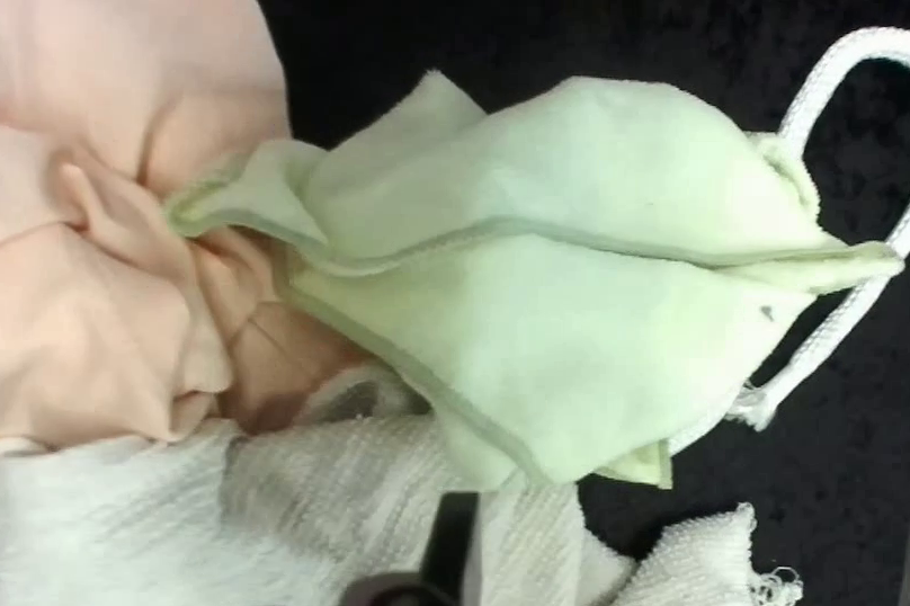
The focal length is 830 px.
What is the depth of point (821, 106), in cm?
38.2
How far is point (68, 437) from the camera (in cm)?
22.5
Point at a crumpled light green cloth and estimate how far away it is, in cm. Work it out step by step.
Pixel: (545, 302)
Endpoints: (407, 383), (667, 85)
Size in the image = √((667 - 407)² + (383 - 85)²) = 395 px
Real size ≈ 12.6 cm
Depth = focal length · real size / size in the image = 830 · 12.6 / 395 = 26.5 cm
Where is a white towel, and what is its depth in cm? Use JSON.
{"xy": [128, 549], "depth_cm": 22.6}
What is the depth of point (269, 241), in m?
0.284
